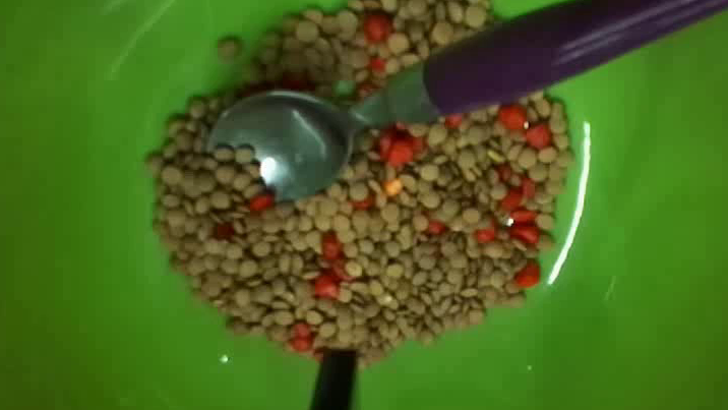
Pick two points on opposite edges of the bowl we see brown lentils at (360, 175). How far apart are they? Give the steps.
Real span ≈ 11.9 cm
Edges: (167, 257), (552, 96)
Span in the image = sqrt((552 - 167)^2 + (257 - 96)^2) = 417 px
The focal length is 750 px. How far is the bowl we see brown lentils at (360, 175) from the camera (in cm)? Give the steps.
Depth = focal length * real span / span in the image = 750 * 11.9 / 417 = 21.4 cm
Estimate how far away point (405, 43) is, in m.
0.200
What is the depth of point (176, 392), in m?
0.215
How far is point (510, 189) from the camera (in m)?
0.221
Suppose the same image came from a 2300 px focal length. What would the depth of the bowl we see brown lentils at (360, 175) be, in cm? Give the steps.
Depth = focal length * real span / span in the image = 2300 * 11.9 / 417 = 65.6 cm
